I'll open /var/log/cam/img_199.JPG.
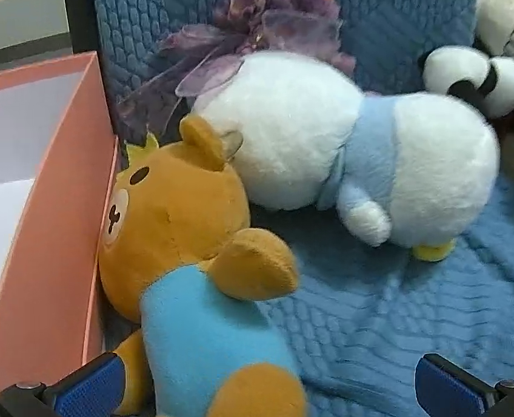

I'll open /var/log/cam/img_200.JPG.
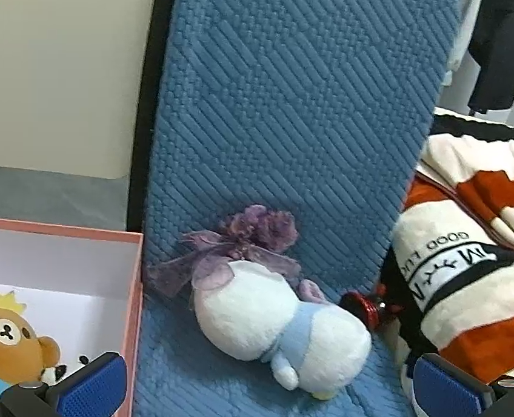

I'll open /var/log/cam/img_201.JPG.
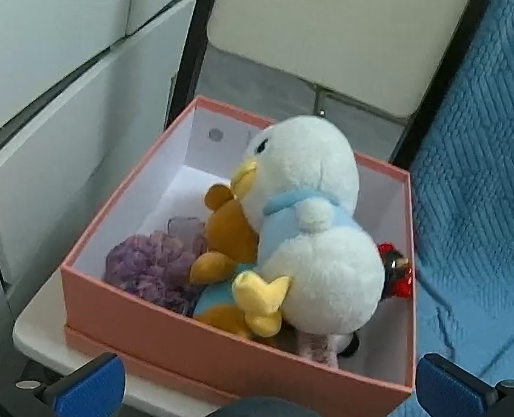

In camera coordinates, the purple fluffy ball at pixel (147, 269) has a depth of 18 inches.
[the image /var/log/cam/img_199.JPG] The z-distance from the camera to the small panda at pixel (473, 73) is 16 inches.
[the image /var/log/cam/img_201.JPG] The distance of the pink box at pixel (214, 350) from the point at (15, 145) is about 14 inches.
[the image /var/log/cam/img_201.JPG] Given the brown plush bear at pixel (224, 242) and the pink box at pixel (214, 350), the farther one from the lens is the brown plush bear.
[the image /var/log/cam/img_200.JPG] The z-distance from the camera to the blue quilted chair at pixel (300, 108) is 23 inches.
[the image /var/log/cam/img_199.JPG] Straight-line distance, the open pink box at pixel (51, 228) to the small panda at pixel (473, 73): 15 inches.
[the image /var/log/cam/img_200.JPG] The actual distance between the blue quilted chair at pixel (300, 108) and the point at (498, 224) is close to 16 inches.
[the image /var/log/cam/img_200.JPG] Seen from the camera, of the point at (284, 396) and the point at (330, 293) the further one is the point at (330, 293).
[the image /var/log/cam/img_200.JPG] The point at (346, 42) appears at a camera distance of 22 inches.
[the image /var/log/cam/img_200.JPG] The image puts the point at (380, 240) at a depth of 27 inches.
